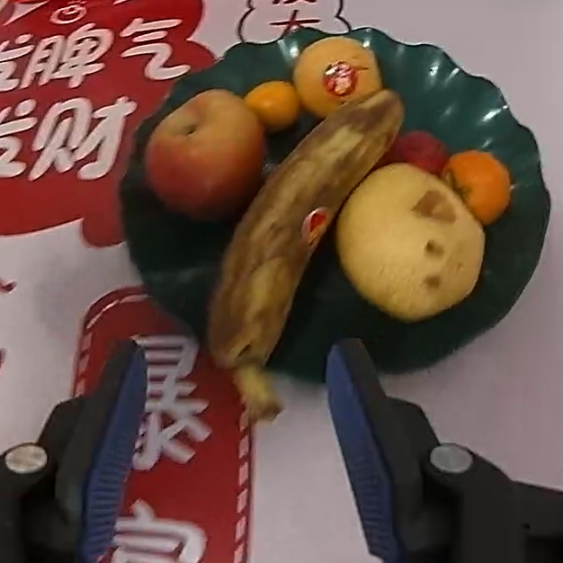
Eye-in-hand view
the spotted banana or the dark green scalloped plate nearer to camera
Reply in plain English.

The spotted banana is closer.

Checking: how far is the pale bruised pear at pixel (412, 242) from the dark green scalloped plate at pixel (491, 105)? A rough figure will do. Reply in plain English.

14 cm

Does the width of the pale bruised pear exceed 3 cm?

Yes

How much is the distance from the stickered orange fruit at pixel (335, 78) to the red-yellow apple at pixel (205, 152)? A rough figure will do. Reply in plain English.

Around 9 cm, point to point.

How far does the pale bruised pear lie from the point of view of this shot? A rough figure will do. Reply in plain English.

The pale bruised pear sits about 22 cm away.

